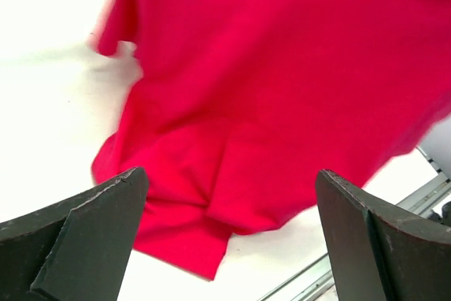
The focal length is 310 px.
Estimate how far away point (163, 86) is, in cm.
41.7
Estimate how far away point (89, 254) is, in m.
0.096
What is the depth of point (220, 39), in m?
0.350
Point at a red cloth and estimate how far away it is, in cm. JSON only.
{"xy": [293, 62], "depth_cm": 33.2}
